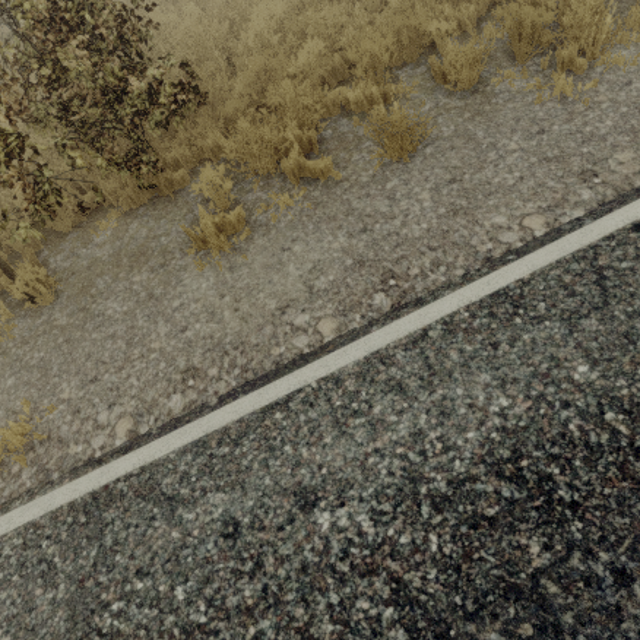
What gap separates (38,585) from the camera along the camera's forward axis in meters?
3.29

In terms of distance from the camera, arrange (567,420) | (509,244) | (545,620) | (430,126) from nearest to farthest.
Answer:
(545,620) < (567,420) < (509,244) < (430,126)

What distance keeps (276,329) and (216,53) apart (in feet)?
17.3

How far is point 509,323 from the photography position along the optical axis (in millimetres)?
3509

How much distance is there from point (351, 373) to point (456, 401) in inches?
30.6

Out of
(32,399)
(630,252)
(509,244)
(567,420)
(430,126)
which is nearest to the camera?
(567,420)

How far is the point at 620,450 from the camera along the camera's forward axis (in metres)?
2.88

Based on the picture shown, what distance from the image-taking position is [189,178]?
5.72 m

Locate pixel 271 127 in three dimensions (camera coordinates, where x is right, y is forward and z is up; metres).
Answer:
(-0.57, 5.22, 2.21)

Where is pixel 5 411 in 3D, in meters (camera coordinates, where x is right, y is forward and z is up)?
(-3.14, 4.48, -0.90)

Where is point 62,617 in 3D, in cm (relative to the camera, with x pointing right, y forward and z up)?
(-174, 312, -199)

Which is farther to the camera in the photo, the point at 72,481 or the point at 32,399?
the point at 32,399

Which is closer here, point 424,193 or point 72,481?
point 72,481

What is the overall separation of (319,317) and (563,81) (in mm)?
3465

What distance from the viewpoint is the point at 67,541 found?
3422 mm

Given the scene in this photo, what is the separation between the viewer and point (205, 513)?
3.28 metres

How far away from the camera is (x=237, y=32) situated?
25.4ft

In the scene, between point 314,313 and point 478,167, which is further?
point 478,167

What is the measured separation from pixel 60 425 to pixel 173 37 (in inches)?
276

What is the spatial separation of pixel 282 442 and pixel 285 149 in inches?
139

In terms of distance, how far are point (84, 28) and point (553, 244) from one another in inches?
187

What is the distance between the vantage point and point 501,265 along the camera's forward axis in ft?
12.6

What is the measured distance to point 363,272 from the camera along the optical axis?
170 inches
